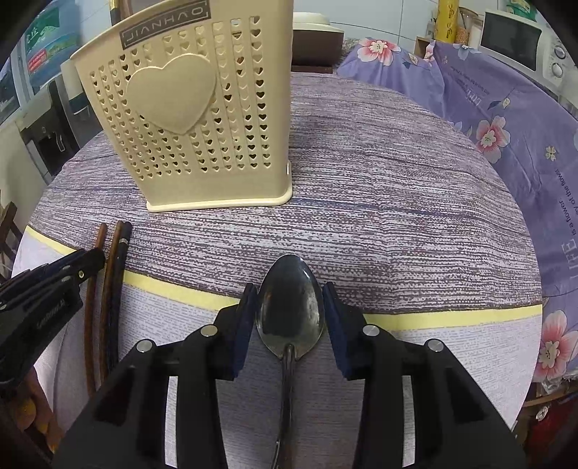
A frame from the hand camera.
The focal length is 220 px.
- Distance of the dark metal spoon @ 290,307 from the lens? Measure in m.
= 0.11
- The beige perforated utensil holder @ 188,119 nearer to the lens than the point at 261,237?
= yes
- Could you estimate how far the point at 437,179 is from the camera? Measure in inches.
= 7
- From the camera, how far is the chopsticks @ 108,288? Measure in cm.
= 12
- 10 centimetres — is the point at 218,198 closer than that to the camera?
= no
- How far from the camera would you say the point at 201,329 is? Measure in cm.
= 8
